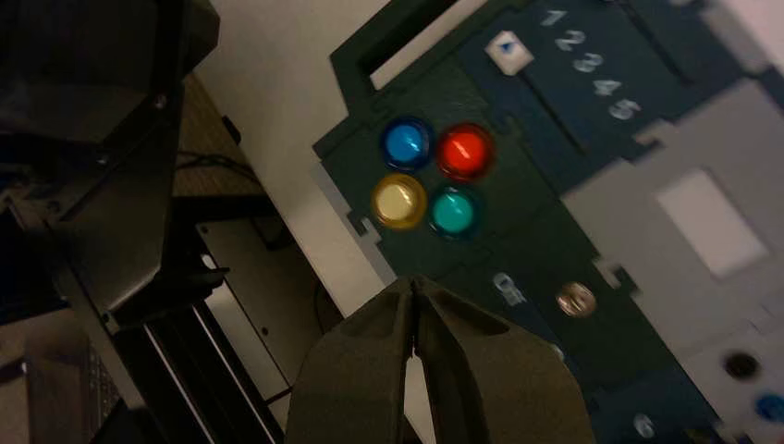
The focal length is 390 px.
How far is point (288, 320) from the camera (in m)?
0.515
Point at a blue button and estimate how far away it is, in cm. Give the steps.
Position in the image: (407, 139)
Endpoints: (406, 119), (406, 169)
Span in the image = 169 − 119 = 50 px
Physical span ≈ 2.8 cm
Distance = focal length × physical span ÷ span in the image = 390 × 2.8 ÷ 50 = 21.8 cm
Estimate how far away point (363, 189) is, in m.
0.235
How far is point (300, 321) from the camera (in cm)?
53.5
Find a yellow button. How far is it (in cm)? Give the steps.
Position in the image: (398, 193)
Endpoints: (399, 174), (399, 228)
Span in the image = 228 − 174 = 54 px
Physical span ≈ 3.1 cm
Distance = focal length × physical span ÷ span in the image = 390 × 3.1 ÷ 54 = 22.4 cm
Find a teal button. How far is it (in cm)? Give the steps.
Position in the image: (453, 207)
Endpoints: (453, 191), (453, 234)
Span in the image = 234 − 191 = 43 px
Physical span ≈ 2.3 cm
Distance = focal length × physical span ÷ span in the image = 390 × 2.3 ÷ 43 = 20.9 cm
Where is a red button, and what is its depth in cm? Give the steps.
Position in the image: (466, 141)
Endpoints: (465, 124), (465, 179)
Span in the image = 179 − 124 = 55 px
Physical span ≈ 3.0 cm
Distance = focal length × physical span ÷ span in the image = 390 × 3.0 ÷ 55 = 21.3 cm
